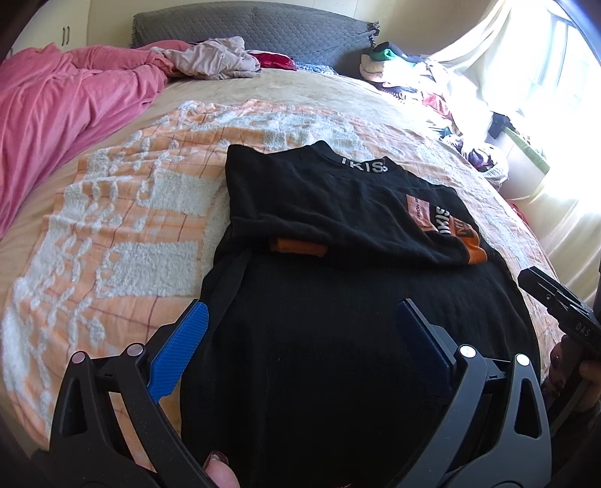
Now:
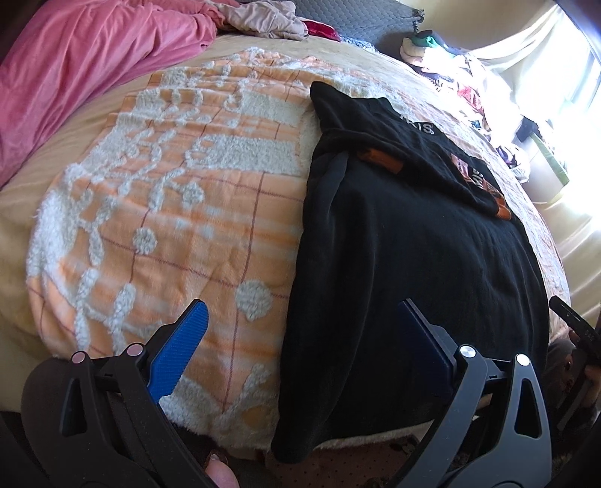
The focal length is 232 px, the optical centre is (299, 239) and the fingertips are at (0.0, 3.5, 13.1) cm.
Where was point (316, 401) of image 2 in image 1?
out of view
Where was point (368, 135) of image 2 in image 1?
[277, 219]
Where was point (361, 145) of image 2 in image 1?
[267, 237]
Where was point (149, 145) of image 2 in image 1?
[71, 258]
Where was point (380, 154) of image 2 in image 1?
[292, 243]
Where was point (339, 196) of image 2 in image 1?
[223, 329]
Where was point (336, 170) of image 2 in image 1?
[227, 288]
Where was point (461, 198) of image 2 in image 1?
[412, 265]
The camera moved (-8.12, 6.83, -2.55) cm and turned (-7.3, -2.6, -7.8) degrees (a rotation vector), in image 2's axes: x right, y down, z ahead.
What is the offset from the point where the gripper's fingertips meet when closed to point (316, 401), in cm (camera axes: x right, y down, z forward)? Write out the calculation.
In image 1: out of view, so can't triangulate
Depth ≈ 11.0 cm
Right of the camera ≈ 1.0 cm
Down from the camera ≈ 9.3 cm
Offset = (right, down, depth) − fingertips = (1.0, 9.3, 11.0) − (0.0, 3.5, 13.1) = (1.0, 5.8, -2.1) cm
Would closing now pinch that exact spot? no
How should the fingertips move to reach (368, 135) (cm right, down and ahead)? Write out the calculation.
In image 1: (277, 219)
Lens distortion: too large to triangulate
Depth ≈ 22.0 cm
Right of the camera ≈ 7.3 cm
Down from the camera ≈ -11.0 cm
Offset = (right, down, depth) − fingertips = (7.3, -11.0, 22.0) − (0.0, 3.5, 13.1) = (7.3, -14.5, 8.9) cm
Would closing now pinch that exact spot? no
